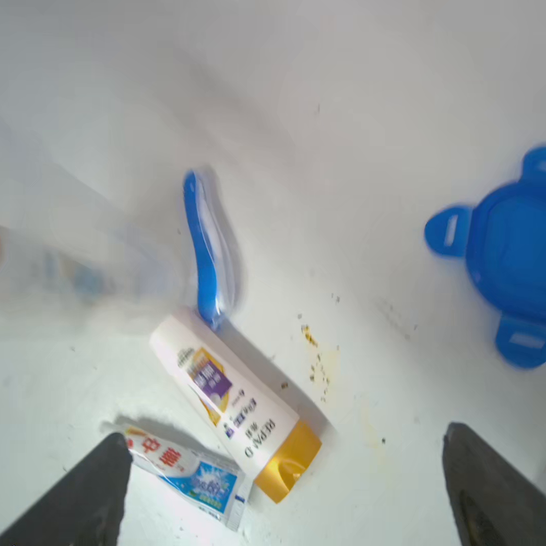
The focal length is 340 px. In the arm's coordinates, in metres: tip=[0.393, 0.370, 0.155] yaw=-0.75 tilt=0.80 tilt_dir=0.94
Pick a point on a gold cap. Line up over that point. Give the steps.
Gold cap: pixel (294, 455)
Spot straight below the gripper: (292, 413)
Offset right in the picture: about 0.001 m
Offset up in the picture: about -0.021 m
Picture right, in the arm's axes = (cos(yaw), sin(yaw)) = (cos(-0.75), sin(-0.75)) = (0.732, -0.682)
Picture up, in the arm's axes = (-sin(yaw), cos(yaw)) = (0.682, 0.732)
Move = offset right * picture right + offset up * picture up = 0.001 * (0.732, -0.682) + (-0.021) * (0.682, 0.732) = (-0.014, -0.016) m
Target = tip + move = (0.393, 0.370) + (-0.014, -0.016) = (0.379, 0.354) m
Distance to move = sqrt((-0.014)^2 + (-0.016)^2) = 0.021 m
Lined up already (within 0.02 m)? 0.021 >= 0.02, so no
